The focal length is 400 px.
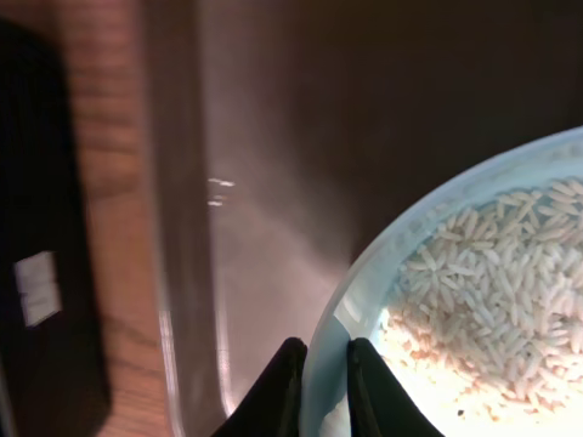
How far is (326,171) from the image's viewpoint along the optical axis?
11.4 cm

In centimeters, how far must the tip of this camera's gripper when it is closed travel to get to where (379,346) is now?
2.2

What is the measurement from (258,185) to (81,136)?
0.230 ft

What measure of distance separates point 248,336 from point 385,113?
0.09m

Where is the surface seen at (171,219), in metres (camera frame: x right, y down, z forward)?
(-0.040, 0.000, 0.138)

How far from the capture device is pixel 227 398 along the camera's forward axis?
14.9 centimetres

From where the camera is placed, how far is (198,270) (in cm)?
13.9

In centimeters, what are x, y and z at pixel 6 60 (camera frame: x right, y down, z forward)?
(-8.4, -4.7, 12.3)

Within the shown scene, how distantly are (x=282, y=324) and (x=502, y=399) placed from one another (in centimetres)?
6.8

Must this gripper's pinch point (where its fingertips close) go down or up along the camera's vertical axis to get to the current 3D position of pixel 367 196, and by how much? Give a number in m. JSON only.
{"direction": "up", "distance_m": 0.040}

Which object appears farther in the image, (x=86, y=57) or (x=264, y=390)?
(x=86, y=57)

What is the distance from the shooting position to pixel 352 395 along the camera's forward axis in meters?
0.07

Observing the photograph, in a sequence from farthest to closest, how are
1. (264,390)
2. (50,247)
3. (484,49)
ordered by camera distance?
(50,247), (484,49), (264,390)

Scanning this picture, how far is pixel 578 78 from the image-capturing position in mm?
86

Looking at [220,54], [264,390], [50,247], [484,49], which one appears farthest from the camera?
[50,247]

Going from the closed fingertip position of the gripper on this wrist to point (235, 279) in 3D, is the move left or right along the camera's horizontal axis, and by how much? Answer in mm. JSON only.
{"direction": "left", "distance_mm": 25}

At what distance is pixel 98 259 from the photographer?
0.517ft

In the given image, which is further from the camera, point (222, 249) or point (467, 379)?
point (222, 249)

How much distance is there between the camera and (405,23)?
0.10 meters

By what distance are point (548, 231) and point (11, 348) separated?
0.16 m

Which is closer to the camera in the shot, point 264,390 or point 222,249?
point 264,390

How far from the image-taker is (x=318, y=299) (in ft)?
0.41

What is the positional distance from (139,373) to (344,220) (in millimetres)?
112

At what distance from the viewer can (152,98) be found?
0.13m

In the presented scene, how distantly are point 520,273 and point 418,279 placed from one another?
0.03 m

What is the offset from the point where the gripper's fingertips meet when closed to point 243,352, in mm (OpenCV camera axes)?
(-23, 13, 46)

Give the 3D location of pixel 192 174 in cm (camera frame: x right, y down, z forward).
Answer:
(-3.2, -1.4, 13.0)
